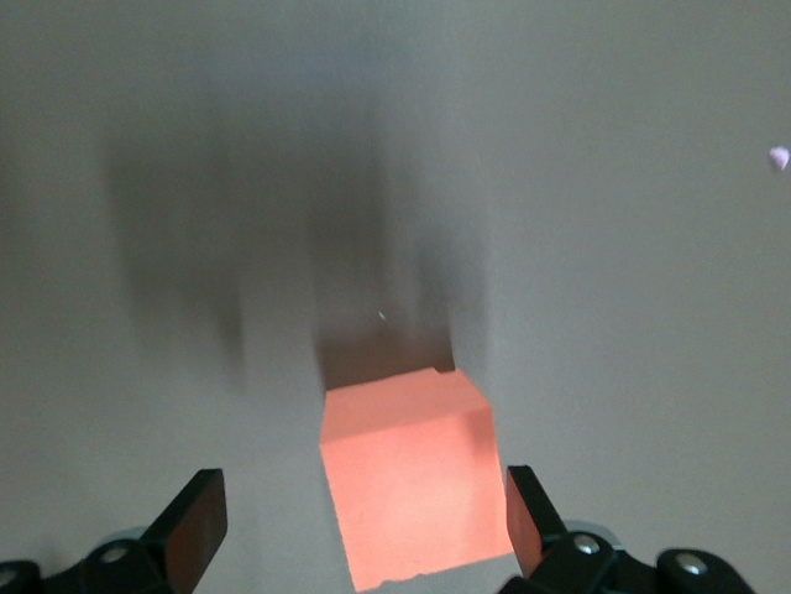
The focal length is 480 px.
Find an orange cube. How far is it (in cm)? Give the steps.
Location: (413, 477)
Edge pixels: (393, 379), (440, 570)
Size in pixels = sqrt((440 - 393)**2 + (570 - 379)**2) = 197 px
True size ~ 7.7 cm
Depth = focal length * true size / size in pixels = 480 * 7.7 / 197 = 18.8 cm
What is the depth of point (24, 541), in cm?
21.6
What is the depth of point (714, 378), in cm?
23.7
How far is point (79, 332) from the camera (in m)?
0.207
